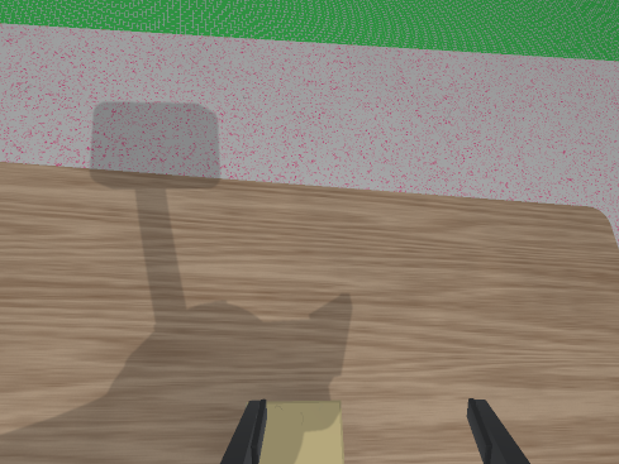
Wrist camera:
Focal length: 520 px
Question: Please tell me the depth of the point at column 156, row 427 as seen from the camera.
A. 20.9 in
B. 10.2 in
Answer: B.

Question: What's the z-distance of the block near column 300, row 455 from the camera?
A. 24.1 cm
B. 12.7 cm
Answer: A.

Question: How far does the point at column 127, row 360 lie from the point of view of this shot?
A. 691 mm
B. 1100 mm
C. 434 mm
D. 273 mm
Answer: D.

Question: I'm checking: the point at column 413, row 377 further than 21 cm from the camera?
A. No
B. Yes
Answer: B.

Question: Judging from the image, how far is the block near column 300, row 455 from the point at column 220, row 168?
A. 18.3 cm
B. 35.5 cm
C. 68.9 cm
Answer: A.

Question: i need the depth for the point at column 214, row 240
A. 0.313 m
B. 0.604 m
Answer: A.

